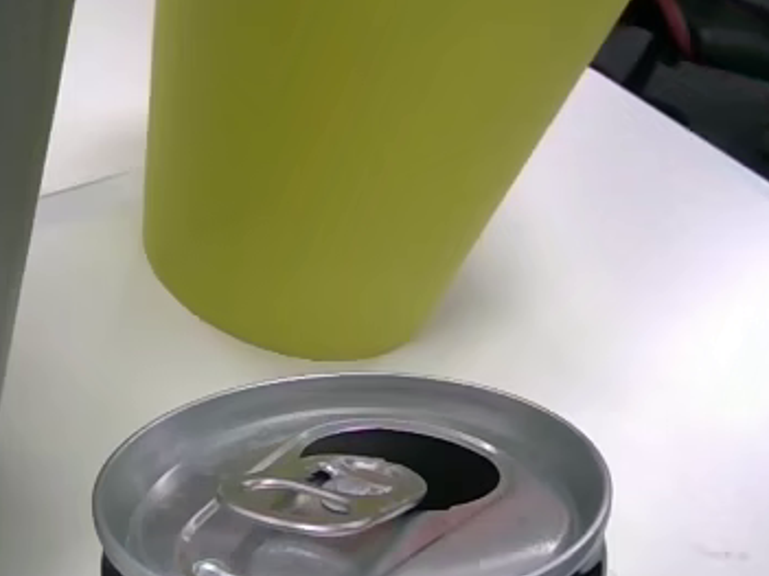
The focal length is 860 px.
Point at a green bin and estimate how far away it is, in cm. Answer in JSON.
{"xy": [377, 40], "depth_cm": 28.3}
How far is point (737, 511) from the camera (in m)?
0.426
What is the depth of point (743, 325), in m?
0.558
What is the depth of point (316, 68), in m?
0.294
